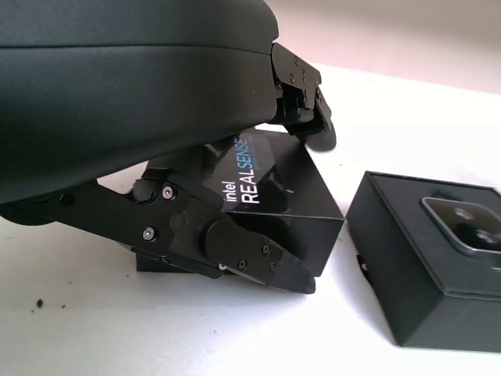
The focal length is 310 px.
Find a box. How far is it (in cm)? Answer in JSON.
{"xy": [439, 295], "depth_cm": 12.0}
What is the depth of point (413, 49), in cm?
52.3
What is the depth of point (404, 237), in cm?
14.1
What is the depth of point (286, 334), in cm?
13.1
